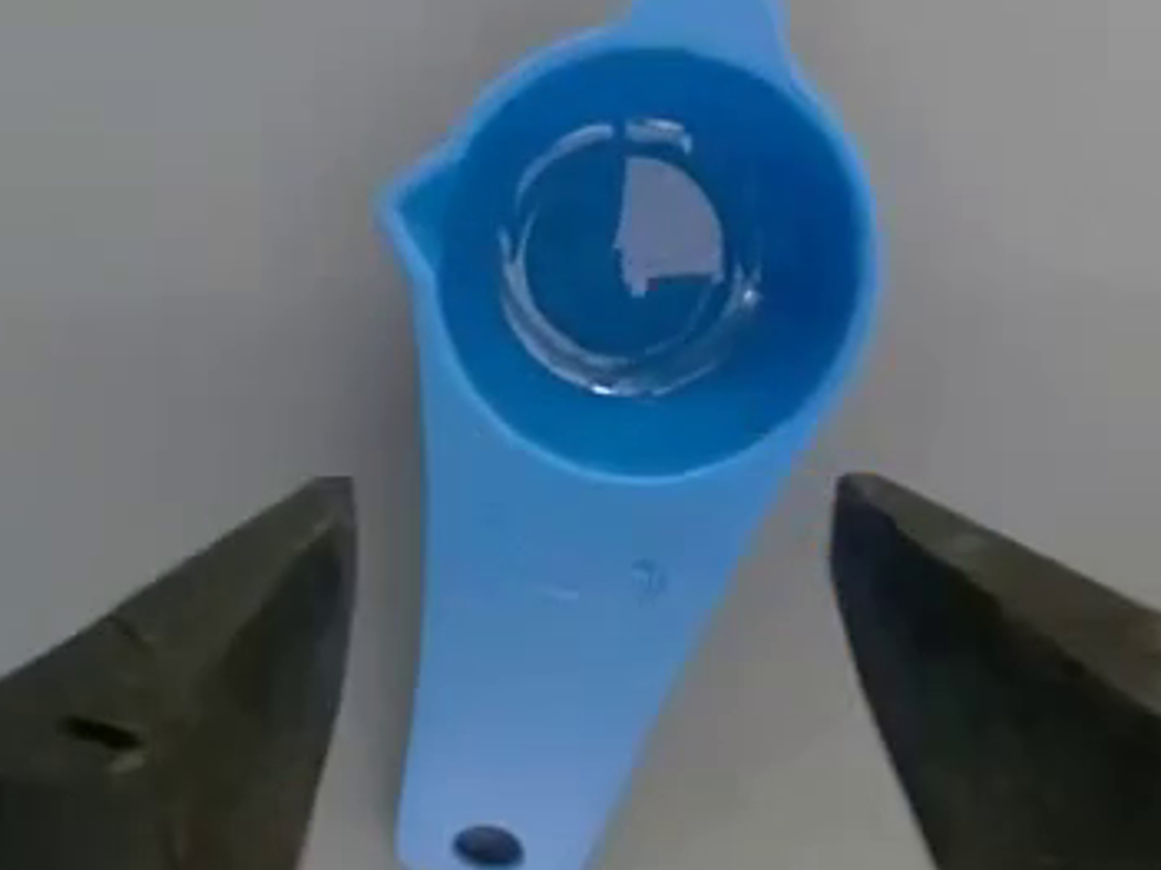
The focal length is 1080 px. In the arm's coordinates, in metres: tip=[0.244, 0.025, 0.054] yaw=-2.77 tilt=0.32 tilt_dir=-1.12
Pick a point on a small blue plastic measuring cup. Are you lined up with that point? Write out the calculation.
Small blue plastic measuring cup: pixel (610, 408)
Where the gripper would land: (603, 473)
Gap right in the image ≈ 0.001 m
Gap up in the image ≈ 0.008 m
Image right, in the arm's axes = (cos(yaw), sin(yaw)) = (cos(-2.77), sin(-2.77)) = (-0.932, -0.363)
Image up, in the arm's axes = (-sin(yaw), cos(yaw)) = (0.363, -0.932)
Move = gap right * image right + gap up * image up = 0.001 * (-0.932, -0.363) + 0.008 * (0.363, -0.932) = (0.002, -0.008) m
New position = tip + move = (0.244, 0.025) + (0.002, -0.008) = (0.246, 0.017) m
Length of the move = sqrt(0.002^2 + (-0.008)^2) = 0.008 m
Lined up (within 0.02 m)? 0.008 < 0.02, so yes
